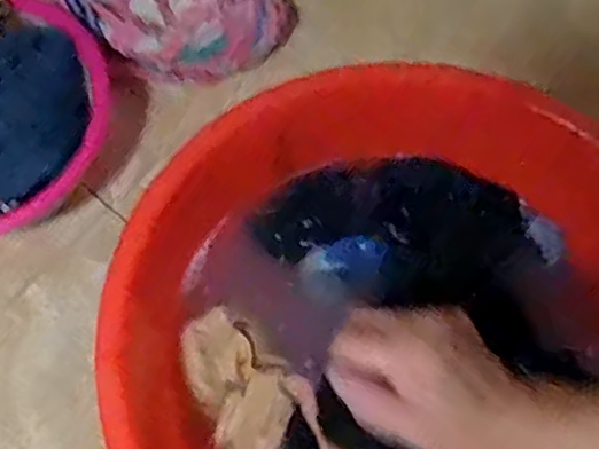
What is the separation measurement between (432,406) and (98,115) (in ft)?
1.739

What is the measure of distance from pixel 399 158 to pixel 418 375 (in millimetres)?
395

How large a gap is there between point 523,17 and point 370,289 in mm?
567

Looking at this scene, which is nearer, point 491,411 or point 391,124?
point 491,411

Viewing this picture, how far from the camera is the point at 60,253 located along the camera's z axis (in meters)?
0.747

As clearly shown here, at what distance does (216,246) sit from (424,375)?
0.373 metres

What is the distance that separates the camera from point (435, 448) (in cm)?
38.1

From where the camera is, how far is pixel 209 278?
0.707 meters

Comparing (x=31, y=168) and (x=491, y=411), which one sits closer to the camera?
(x=491, y=411)

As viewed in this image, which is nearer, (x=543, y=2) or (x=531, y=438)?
(x=531, y=438)

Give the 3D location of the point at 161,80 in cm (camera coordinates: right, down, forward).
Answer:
(-17.0, -17.6, 82.3)

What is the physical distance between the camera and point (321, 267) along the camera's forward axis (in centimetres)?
72.4

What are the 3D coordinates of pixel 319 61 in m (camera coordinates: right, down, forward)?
(0.025, -0.214, 0.902)

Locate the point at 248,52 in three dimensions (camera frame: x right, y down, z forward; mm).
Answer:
(-61, -203, 802)

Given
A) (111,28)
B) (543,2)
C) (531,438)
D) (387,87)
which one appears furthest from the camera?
(543,2)

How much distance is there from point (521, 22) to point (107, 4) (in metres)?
0.622

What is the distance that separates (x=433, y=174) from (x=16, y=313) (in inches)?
18.93

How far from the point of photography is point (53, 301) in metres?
0.738

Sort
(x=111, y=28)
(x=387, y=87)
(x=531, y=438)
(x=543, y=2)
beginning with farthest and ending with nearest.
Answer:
(x=543, y=2), (x=111, y=28), (x=387, y=87), (x=531, y=438)

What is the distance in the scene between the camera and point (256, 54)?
0.807 m

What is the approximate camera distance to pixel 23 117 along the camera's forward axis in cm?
72.4

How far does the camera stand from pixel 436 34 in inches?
35.71

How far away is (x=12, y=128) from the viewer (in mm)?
719
